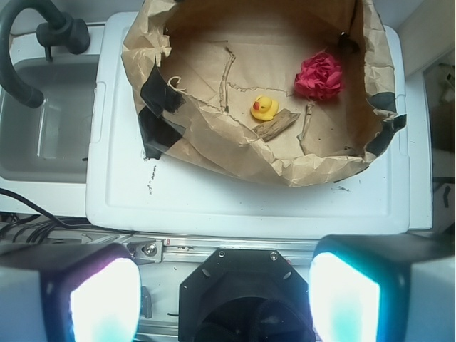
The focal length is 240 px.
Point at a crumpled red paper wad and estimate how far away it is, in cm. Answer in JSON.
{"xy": [319, 76], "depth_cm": 26.5}
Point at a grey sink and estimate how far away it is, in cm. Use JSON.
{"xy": [50, 121], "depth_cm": 31.3}
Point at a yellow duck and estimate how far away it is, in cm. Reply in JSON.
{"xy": [263, 107], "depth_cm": 27.8}
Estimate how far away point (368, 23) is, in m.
0.191
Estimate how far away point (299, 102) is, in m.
0.300
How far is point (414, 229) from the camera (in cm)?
28.3
